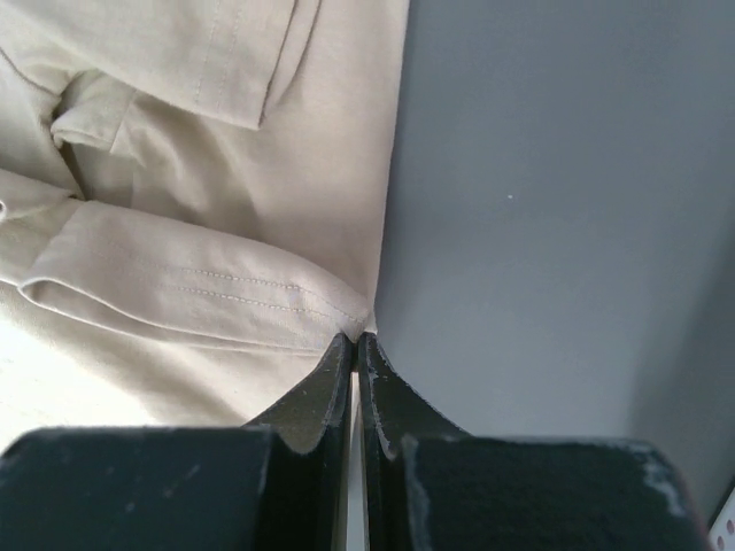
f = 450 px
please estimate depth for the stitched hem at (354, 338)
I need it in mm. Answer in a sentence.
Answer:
Its depth is about 140 mm.
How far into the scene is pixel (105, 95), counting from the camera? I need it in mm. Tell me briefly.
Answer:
About 159 mm.
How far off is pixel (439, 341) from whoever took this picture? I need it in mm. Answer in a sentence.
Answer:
Its depth is about 202 mm.
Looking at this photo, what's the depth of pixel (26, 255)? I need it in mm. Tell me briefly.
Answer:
Approximately 156 mm.
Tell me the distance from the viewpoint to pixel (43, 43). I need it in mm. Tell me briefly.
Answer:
154 mm.
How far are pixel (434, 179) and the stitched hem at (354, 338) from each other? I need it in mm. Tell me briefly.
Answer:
Around 72 mm.
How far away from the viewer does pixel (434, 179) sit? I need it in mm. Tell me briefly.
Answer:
About 173 mm from the camera.
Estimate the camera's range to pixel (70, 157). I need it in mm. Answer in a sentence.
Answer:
The depth is 169 mm.
